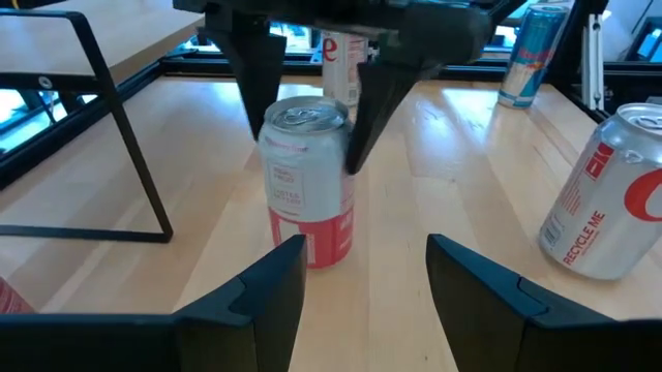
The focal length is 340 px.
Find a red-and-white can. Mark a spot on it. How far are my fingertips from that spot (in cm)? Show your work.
Where the fingertips would meet: at (365, 248), depth ≈ 11.0 cm
Red-and-white can: at (305, 181), depth ≈ 20.1 cm
Ahead = object depth - fingertip depth = 20.1 - 11.0 = 9.1 cm
Right of the fingertips ≈ -2.7 cm
Down from the fingertips ≈ -2.4 cm
Straight-line distance = √(ahead² + right² + down²) = √(9.1² + (-2.7)² + (-2.4)²) = 9.8 cm
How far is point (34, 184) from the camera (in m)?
0.351
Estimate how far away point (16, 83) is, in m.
0.207
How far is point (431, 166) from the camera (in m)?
0.383
